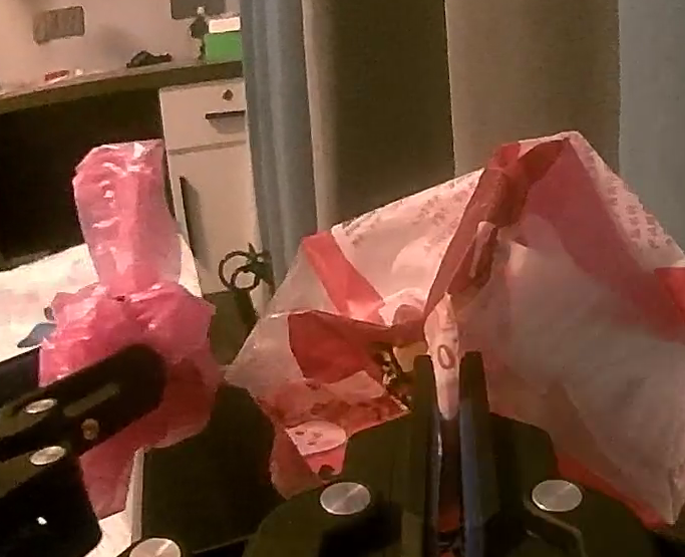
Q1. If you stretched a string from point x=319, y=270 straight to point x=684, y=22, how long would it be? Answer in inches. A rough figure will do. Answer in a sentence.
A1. The straight-line distance between point x=319, y=270 and point x=684, y=22 is 6 inches.

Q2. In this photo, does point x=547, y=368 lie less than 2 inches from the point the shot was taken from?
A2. No

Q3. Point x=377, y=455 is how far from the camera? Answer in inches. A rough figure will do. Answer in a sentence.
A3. The distance from the camera to point x=377, y=455 is 4 inches.

